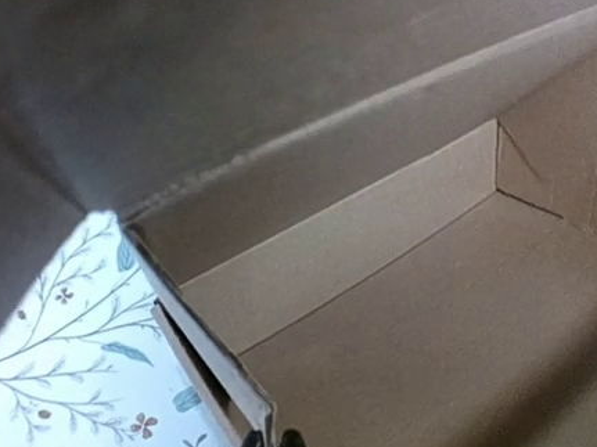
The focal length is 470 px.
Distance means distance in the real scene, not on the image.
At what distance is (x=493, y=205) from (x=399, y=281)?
0.093 metres

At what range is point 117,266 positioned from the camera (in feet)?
0.962

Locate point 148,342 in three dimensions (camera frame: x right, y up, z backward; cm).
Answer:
(-8.8, -7.1, -26.4)

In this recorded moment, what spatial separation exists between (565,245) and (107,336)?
294 millimetres

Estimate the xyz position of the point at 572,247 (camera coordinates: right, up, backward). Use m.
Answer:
(0.177, -0.016, -0.271)

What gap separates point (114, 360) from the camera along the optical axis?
10.10 inches

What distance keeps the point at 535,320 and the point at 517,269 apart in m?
0.038

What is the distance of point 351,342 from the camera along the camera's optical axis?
0.256m

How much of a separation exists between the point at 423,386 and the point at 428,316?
0.145ft

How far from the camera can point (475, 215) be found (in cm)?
30.5

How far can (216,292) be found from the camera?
0.228 metres

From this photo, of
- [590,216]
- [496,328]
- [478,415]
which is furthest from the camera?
[590,216]

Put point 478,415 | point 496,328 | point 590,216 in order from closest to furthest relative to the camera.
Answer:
point 478,415
point 496,328
point 590,216

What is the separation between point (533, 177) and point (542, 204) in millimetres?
19

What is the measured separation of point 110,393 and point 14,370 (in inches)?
2.68

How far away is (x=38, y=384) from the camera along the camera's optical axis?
0.243 m

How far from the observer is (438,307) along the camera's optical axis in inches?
10.39

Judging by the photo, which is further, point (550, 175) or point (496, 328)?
point (550, 175)

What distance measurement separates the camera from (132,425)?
23.5 centimetres

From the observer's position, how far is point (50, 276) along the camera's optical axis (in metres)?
0.286

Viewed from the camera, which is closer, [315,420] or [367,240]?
[315,420]

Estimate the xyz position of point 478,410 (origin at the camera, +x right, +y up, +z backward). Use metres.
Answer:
(0.092, -0.095, -0.217)

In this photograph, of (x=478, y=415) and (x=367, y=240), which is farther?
(x=367, y=240)
